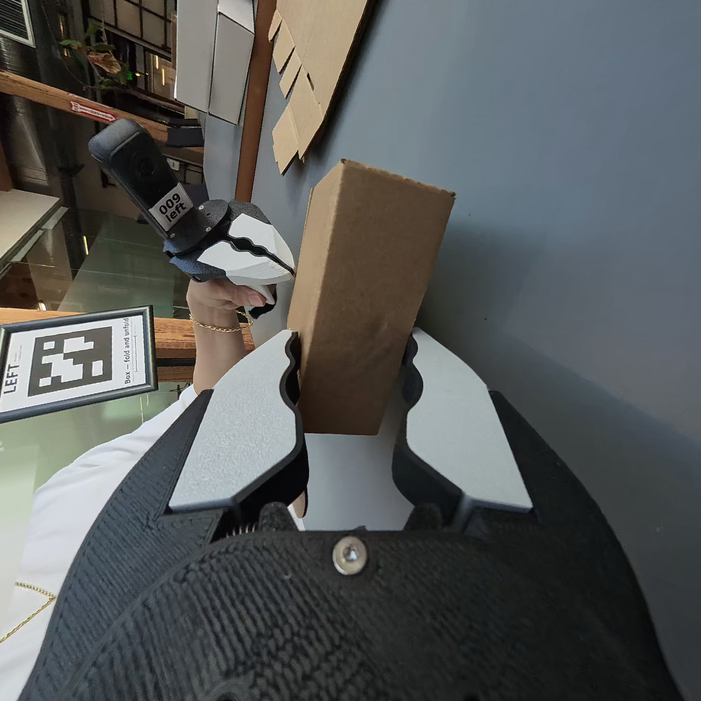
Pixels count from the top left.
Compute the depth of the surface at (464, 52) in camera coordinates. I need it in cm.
It's about 15.3cm away.
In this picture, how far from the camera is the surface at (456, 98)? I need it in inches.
It's about 6.1in away.
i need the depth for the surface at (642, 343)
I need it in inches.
3.6in from the camera.
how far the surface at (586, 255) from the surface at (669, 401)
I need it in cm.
It's about 5.3cm.
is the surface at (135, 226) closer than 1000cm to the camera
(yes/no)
Yes.
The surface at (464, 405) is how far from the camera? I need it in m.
Roughly 0.086m.
